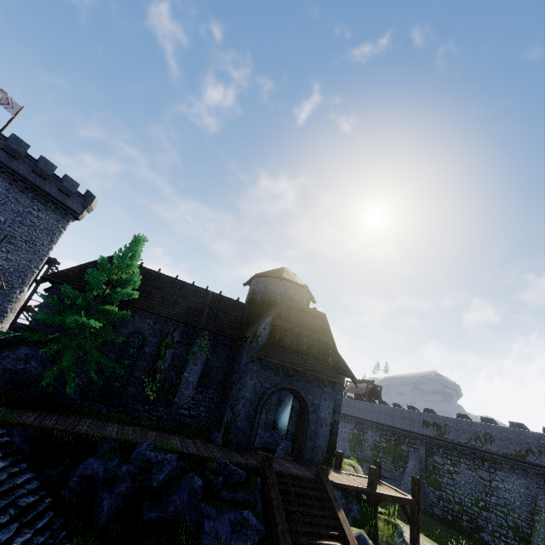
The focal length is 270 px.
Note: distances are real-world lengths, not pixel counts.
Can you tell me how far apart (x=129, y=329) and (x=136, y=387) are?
11.6 ft

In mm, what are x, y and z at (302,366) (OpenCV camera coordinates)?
(1851, 5762, 16688)

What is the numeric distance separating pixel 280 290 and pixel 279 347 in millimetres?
6029

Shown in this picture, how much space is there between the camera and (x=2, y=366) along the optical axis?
11.4 metres

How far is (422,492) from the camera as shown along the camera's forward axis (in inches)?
1256

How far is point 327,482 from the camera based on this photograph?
42.3 feet

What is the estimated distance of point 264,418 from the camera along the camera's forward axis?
23484 mm

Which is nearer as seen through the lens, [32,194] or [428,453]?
[32,194]

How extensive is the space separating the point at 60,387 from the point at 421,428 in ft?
128

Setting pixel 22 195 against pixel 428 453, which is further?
pixel 428 453

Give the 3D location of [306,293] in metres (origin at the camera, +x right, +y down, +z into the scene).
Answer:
(2.89, 1.79, 23.42)

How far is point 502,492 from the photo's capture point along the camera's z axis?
25.6 m

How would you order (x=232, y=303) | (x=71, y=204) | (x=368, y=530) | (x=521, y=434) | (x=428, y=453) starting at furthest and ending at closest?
(x=428, y=453), (x=71, y=204), (x=521, y=434), (x=232, y=303), (x=368, y=530)

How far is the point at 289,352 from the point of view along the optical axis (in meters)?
17.1

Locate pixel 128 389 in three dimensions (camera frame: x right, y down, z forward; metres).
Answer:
(-8.50, 6.90, 16.05)

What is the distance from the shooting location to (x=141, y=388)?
53.0 feet

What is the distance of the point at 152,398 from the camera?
53.1 ft

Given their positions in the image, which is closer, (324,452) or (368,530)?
(368,530)

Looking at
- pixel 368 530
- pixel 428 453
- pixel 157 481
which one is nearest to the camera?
pixel 157 481

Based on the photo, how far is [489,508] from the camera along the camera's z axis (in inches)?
1027

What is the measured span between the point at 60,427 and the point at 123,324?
24.3ft

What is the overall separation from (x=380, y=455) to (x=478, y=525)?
1369 cm

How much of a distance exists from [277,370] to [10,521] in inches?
470
